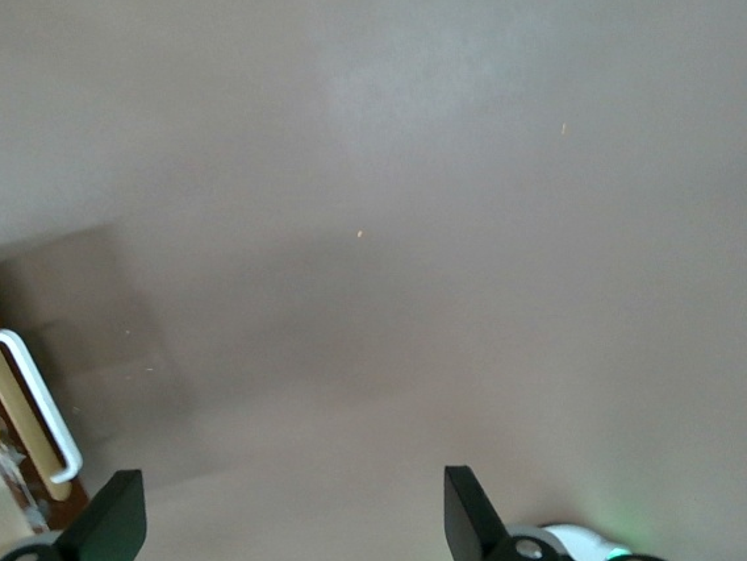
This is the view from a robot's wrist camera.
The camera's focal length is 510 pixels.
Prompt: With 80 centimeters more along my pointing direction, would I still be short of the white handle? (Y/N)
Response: N

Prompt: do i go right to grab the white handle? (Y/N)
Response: N

